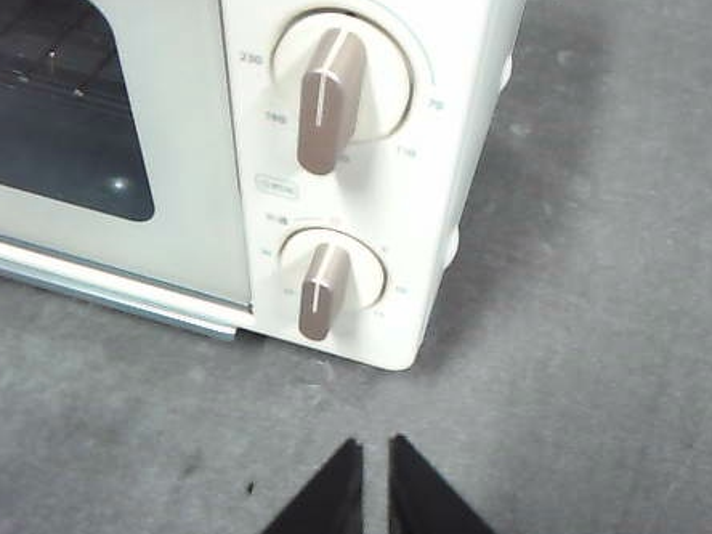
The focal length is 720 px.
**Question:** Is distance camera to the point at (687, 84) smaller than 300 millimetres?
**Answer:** nope

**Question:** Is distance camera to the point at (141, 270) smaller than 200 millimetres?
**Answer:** nope

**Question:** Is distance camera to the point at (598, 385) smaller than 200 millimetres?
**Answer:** nope

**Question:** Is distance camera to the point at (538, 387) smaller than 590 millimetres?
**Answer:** yep

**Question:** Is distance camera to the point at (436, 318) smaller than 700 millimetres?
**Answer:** yep

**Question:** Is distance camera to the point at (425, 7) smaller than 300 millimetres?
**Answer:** yep

